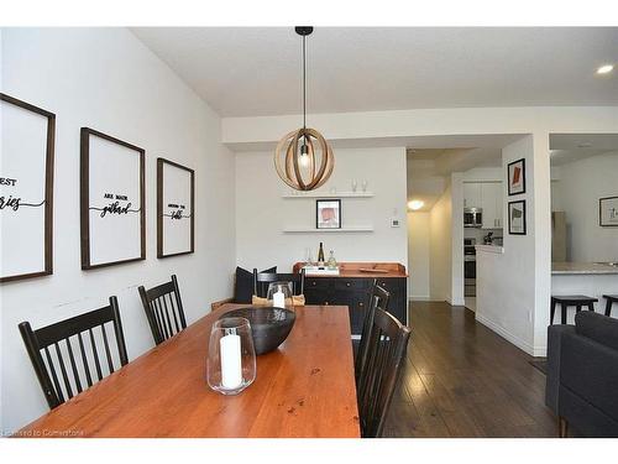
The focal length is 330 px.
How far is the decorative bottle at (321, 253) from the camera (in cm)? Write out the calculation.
Opposite edges: (321, 242), (321, 265)
Physical span ≈ 29.1 cm
Span in the image = 265 - 242 = 23 px
Depth = focal length · physical span / span in the image = 330 · 29.1 / 23 = 417.5 cm
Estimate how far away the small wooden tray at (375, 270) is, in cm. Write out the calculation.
Opposite edges: (358, 270), (388, 271)
Physical span ≈ 36.3 cm
Span in the image = √((388 - 358)² + (271 - 270)²) = 30 px
Depth = focal length · physical span / span in the image = 330 · 36.3 / 30 = 399.3 cm
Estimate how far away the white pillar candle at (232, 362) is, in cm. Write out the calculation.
Opposite edges: (229, 334), (232, 389)
Physical span ≈ 18.5 cm
Span in the image = √((232 - 229)² + (389 - 334)²) = 55 px
Depth = focal length · physical span / span in the image = 330 · 18.5 / 55 = 111.0 cm
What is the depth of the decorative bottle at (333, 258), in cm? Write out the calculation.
Opposite edges: (329, 250), (334, 268)
Physical span ≈ 23.1 cm
Span in the image = √((334 - 329)² + (268 - 250)²) = 19 px
Depth = focal length · physical span / span in the image = 330 · 23.1 / 19 = 401.2 cm
